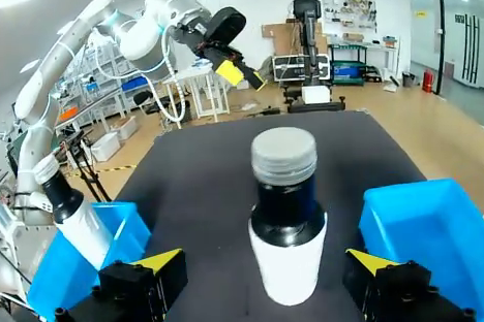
Operator: Set the gripper width for the cap at column 282, row 150: how wide is it, in centimetres? Just the number.
Robot: 4
Operator: Along the viewing direction, how far away is the cap at column 282, row 150, in centimetres? Just the number.
Robot: 13
Operator: Tell me how far into the scene the bottle at column 288, row 220 sits, measured from the camera. Use centimetres. Just the number.
Robot: 15
Operator: distance the bottle at column 288, row 220 and the cap at column 282, row 150
Use centimetres. Just the number.
Robot: 5
